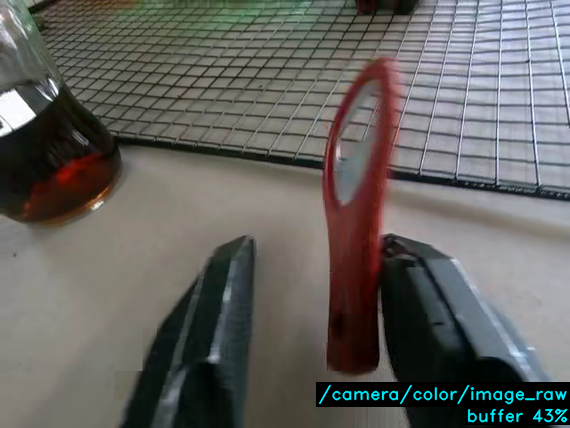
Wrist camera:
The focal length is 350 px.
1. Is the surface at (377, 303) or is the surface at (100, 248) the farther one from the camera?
the surface at (100, 248)
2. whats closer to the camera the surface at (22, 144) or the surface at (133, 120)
the surface at (22, 144)
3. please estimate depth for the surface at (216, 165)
161 mm
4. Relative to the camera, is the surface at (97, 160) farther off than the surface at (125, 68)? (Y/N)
N
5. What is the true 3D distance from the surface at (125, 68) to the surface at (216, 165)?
133 mm
